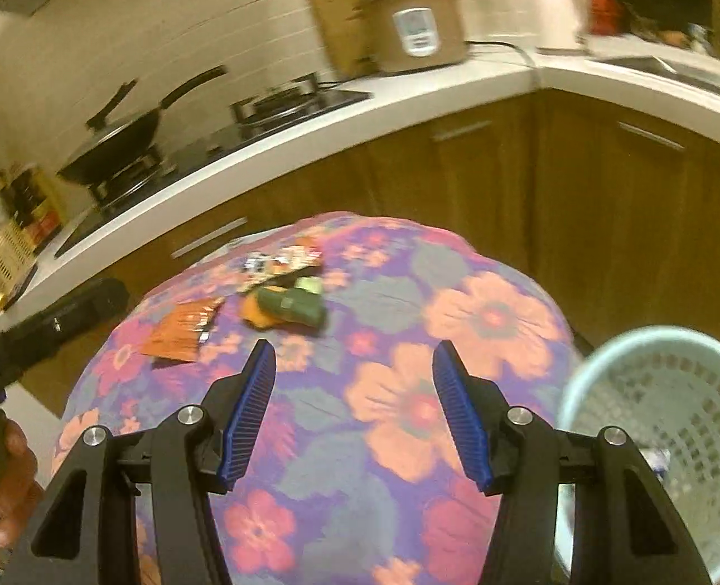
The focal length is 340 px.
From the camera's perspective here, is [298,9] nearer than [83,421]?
No

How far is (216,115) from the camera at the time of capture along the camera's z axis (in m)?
0.884

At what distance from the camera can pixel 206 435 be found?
0.074m

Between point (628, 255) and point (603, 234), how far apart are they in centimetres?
8.0

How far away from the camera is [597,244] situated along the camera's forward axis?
2.164 ft

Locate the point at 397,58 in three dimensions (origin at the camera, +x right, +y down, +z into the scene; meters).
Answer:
(0.093, -0.563, 0.689)

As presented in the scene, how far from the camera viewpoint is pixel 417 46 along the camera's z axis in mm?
641

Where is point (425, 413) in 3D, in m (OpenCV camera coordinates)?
(0.046, 0.085, 0.228)

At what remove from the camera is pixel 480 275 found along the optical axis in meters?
0.302

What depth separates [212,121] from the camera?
2.919 ft

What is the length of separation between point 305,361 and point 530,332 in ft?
0.625

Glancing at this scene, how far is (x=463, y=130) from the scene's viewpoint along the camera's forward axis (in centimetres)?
57.3

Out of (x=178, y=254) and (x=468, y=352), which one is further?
(x=178, y=254)

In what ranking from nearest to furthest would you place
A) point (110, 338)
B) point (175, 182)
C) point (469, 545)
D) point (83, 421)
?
point (469, 545), point (83, 421), point (110, 338), point (175, 182)

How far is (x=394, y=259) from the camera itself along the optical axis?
1.183ft

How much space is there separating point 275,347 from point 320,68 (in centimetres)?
94.8

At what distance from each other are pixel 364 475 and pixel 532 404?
122 mm

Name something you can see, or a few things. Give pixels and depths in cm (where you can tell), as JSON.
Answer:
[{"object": "pale blue perforated plastic basket", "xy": [676, 434]}, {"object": "brown rice cooker", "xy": [416, 27], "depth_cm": 60.4}, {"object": "black wok", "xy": [118, 138], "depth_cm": 54.4}]
